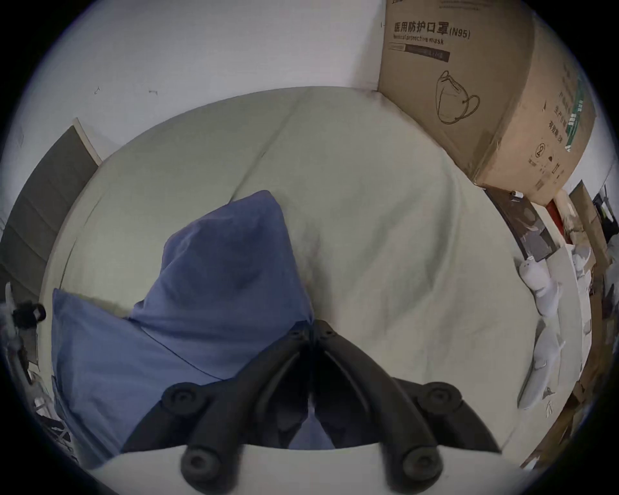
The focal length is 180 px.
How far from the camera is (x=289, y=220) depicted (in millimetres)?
183

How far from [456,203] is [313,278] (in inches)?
8.76

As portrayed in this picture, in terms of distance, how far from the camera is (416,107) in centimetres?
34.1

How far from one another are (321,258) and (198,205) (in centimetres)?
17.1

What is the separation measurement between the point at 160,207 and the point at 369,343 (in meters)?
0.309

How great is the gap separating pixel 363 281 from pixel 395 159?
20.7 cm

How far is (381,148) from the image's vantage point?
0.840 feet

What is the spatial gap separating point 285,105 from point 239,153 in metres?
0.252

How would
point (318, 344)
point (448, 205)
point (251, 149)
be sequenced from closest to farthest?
point (318, 344) < point (448, 205) < point (251, 149)

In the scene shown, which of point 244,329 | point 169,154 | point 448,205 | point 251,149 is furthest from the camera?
point 169,154

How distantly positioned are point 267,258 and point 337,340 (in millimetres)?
95

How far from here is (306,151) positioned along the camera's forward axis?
24.8 cm

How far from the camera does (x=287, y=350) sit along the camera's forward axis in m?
0.074

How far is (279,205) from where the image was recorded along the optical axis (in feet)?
0.638

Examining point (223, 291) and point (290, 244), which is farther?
point (290, 244)

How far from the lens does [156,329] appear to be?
119 millimetres

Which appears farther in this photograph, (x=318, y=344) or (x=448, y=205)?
(x=448, y=205)

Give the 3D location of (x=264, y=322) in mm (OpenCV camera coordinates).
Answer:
(-35, 58, 132)

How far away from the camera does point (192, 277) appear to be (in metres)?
0.137

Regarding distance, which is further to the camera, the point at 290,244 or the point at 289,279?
the point at 290,244

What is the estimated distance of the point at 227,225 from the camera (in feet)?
0.532

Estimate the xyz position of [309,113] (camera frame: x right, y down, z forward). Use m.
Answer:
(-0.001, -0.298, 0.335)

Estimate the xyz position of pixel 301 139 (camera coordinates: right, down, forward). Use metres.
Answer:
(-0.013, -0.178, 0.269)
